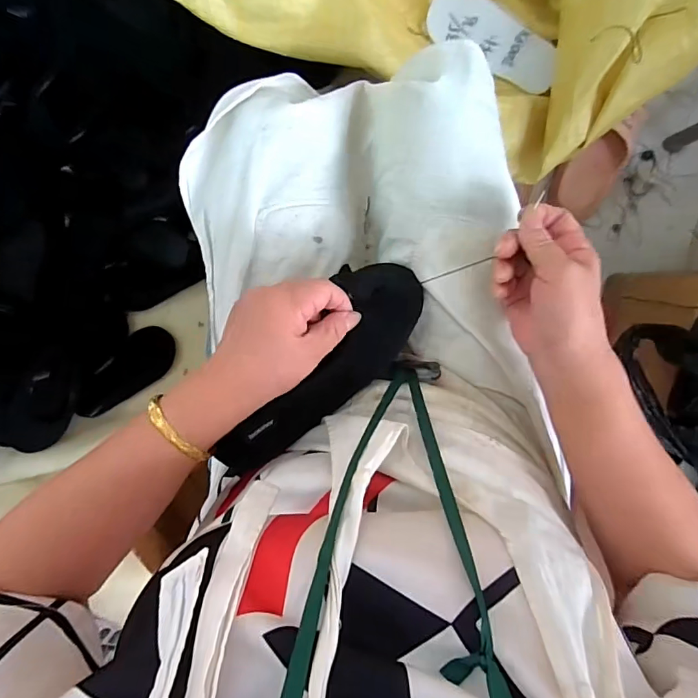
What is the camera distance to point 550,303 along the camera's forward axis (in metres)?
0.330

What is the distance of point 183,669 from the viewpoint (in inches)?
7.30

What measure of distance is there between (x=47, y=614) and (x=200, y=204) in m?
0.349

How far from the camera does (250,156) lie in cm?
41.1

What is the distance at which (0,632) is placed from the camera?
0.251 meters

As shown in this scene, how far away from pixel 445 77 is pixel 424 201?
102 millimetres

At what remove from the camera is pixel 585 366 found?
324 millimetres

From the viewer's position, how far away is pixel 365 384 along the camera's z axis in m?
0.402

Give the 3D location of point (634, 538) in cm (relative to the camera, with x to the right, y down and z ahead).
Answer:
(20.4, 13.5, 32.3)

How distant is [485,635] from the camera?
0.199 m

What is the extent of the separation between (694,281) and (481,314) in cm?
37.7

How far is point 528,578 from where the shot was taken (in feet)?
0.728

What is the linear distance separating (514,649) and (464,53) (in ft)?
1.441

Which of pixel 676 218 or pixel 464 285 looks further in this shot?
pixel 676 218

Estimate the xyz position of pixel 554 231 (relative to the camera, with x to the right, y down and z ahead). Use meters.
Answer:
(0.162, -0.092, 0.351)

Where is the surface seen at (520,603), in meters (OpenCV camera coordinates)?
(0.080, 0.119, 0.214)

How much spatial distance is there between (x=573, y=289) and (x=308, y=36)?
1.473 ft

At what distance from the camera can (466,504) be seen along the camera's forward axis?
0.873 ft

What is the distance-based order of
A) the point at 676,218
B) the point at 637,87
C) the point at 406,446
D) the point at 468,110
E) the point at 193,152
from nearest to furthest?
the point at 406,446, the point at 468,110, the point at 193,152, the point at 637,87, the point at 676,218

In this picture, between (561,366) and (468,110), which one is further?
(468,110)

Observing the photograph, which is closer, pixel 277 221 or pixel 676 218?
pixel 277 221

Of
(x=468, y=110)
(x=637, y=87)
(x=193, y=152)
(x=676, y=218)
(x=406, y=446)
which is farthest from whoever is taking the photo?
(x=676, y=218)

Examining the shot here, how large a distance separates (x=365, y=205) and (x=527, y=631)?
39.8 centimetres
